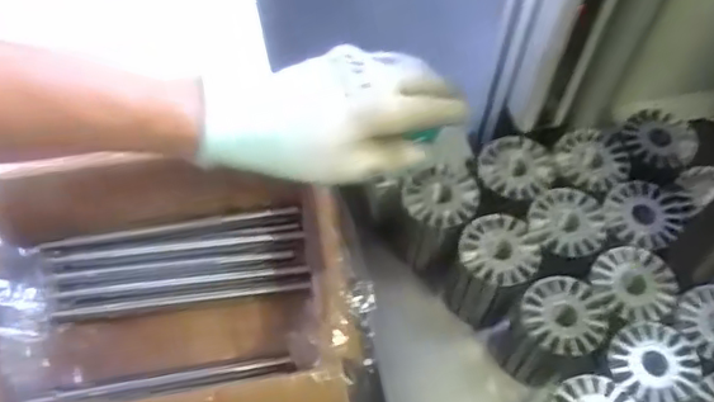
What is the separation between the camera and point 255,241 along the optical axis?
2.200ft

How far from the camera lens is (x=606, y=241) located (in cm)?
48.8

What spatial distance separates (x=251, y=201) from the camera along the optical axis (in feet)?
2.20

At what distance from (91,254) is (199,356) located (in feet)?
0.46

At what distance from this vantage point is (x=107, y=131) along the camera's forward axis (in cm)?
39.9

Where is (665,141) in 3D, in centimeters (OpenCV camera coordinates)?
(22.5, -4.4, 52.7)

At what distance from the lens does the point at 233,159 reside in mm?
422

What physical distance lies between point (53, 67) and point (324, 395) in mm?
280

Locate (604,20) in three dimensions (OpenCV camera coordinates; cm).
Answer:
(15.0, -11.0, 43.8)

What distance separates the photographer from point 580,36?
17.52 inches

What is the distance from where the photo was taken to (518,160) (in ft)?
1.70

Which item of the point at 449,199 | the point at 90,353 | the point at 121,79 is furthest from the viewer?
the point at 90,353

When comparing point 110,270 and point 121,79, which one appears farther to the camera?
point 110,270

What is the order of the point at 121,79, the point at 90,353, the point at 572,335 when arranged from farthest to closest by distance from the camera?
the point at 90,353
the point at 572,335
the point at 121,79

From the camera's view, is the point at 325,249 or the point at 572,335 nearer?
the point at 572,335

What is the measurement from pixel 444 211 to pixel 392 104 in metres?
0.10

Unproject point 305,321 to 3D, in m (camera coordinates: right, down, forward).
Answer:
(-0.040, 0.091, 0.536)

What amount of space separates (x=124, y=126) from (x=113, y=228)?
0.924 ft

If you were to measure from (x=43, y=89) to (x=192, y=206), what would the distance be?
289 millimetres

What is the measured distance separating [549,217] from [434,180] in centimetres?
8.4

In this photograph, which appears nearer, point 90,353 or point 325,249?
point 325,249

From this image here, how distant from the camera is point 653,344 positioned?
17.82 inches

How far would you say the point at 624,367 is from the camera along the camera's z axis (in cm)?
44.5
